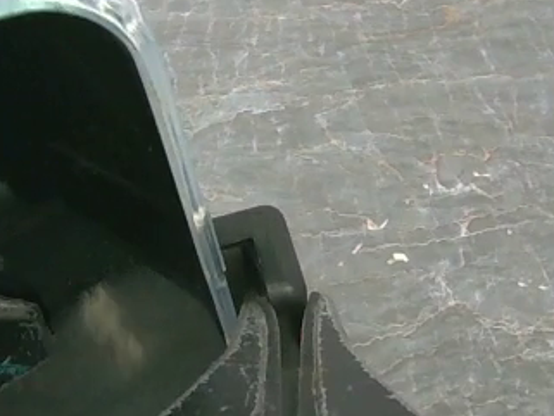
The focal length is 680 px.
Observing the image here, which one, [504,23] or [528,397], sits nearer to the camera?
[528,397]

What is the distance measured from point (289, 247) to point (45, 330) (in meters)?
0.05

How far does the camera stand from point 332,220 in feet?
1.23

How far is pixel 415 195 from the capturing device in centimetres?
38.2

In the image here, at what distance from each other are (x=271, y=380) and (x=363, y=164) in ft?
1.02

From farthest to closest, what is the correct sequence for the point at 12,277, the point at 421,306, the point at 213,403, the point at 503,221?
the point at 503,221
the point at 421,306
the point at 12,277
the point at 213,403

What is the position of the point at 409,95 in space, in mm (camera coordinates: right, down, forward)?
(85, -72, 430)

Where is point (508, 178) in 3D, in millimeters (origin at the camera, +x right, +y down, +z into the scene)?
(134, -17, 386)

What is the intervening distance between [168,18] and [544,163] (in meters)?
0.28

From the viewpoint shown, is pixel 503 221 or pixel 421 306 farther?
pixel 503 221

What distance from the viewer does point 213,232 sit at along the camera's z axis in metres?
0.13

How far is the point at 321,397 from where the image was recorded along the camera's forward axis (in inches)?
3.50

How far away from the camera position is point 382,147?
1.329 feet

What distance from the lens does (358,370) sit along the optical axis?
0.10 m

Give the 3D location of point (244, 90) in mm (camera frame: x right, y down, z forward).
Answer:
(-21, -76, 441)

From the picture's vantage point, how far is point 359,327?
1.101 ft

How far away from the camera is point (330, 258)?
360 mm

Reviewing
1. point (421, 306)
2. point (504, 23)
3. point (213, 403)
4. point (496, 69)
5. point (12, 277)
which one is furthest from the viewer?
point (504, 23)

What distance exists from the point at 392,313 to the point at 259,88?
179 mm

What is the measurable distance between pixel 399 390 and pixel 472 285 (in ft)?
0.23

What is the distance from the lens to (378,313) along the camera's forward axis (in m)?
0.34

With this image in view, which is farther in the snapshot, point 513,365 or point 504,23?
point 504,23

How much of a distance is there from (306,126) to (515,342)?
0.18 m
